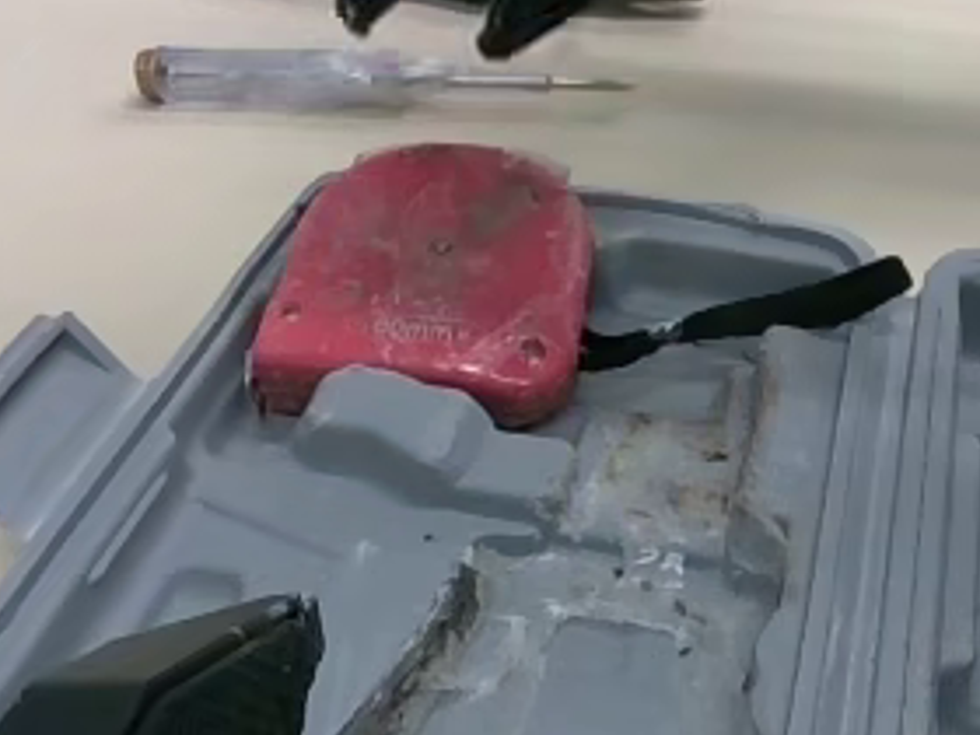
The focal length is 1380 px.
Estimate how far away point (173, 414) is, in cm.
23.7
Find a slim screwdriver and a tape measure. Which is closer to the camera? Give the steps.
Slim screwdriver: at (365, 78), depth ~ 36.6 cm
Tape measure: at (425, 281), depth ~ 26.1 cm
Comparison: 26.1 < 36.6
Closer: tape measure
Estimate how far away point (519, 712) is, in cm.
20.5
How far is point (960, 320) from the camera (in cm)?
27.0
